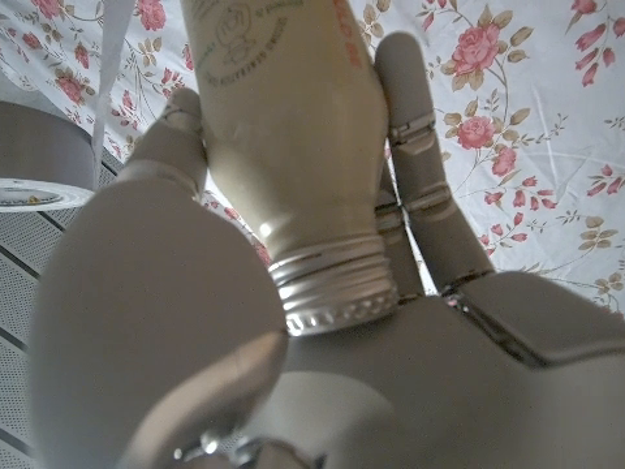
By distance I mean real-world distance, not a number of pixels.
The point at (284, 177) and the point at (593, 151) are 0.58m apart.
The bottle at (284, 143) and the point at (482, 112) are 0.49m apart.
The point at (482, 93) and the point at (142, 48) are 0.62m apart.
The point at (612, 113) and the point at (548, 134) are 0.07m apart.
The distance between the lens and the bottle at (284, 143) is 0.08m.
Of the two, the point at (142, 48) and the point at (548, 134), the farther is the point at (142, 48).
The camera depth at the point at (284, 177) is 0.08m.
The z-distance from the camera to the point at (482, 93) is 0.46m.
